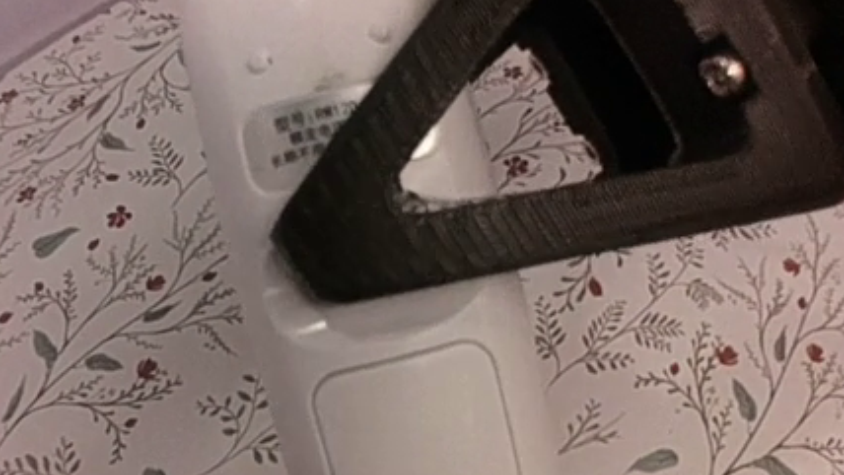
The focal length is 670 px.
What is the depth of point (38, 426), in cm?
31.2
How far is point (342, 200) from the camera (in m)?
0.089
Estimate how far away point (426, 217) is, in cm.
8.9
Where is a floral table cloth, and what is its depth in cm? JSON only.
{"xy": [8, 393], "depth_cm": 32.3}
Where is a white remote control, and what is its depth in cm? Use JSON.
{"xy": [409, 399], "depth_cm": 9.7}
